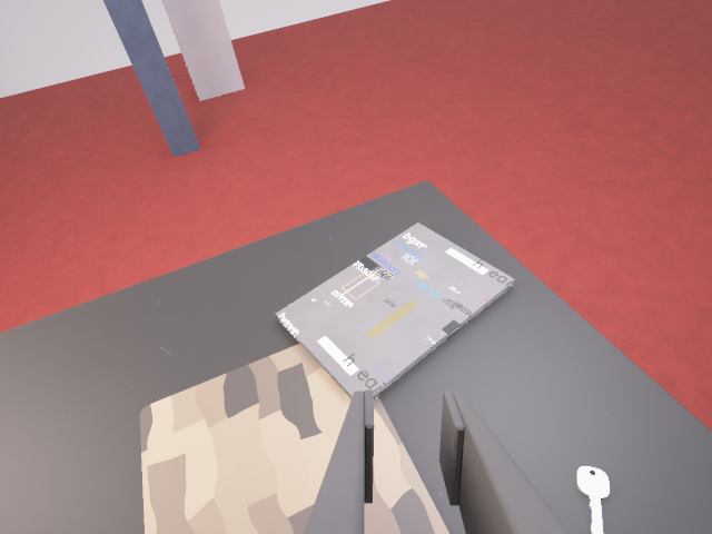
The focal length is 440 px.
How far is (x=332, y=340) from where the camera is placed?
0.441 m

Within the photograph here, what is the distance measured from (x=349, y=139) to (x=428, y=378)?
2.088m

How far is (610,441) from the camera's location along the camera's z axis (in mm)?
350

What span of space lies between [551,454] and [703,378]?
3.613ft

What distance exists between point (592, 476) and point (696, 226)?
162.4cm

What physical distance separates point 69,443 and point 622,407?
49.3 cm

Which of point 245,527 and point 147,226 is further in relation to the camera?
point 147,226

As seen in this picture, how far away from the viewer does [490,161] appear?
6.618 feet

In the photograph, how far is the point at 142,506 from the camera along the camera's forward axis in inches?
14.05

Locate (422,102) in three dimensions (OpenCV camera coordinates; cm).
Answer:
(38.7, -96.0, 256.5)

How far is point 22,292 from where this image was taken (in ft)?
5.716

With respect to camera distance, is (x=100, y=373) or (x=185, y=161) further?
(x=185, y=161)

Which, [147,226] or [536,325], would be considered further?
[147,226]

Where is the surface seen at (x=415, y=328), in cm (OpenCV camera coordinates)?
(6.0, 6.2, 44.0)

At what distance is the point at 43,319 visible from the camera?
20.98 inches

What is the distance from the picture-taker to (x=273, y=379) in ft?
1.403

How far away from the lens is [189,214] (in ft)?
6.578
